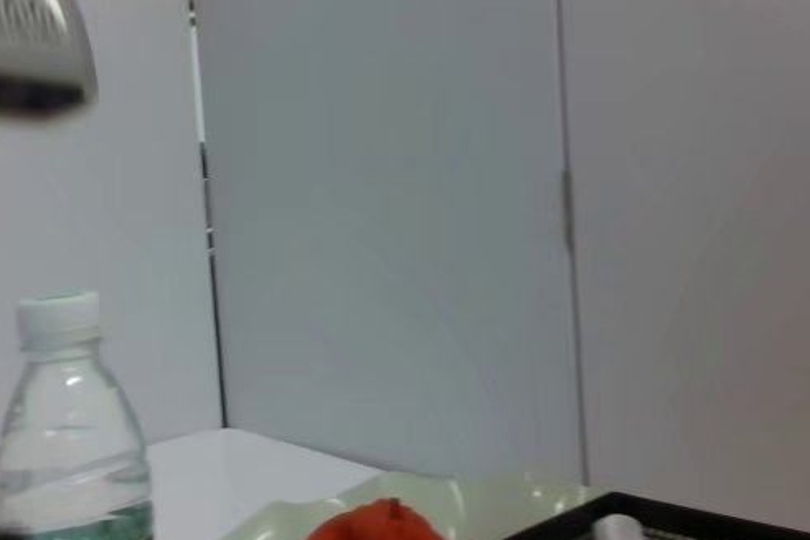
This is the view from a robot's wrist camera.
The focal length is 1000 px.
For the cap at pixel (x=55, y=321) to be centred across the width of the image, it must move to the right.
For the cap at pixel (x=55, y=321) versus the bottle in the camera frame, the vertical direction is up.
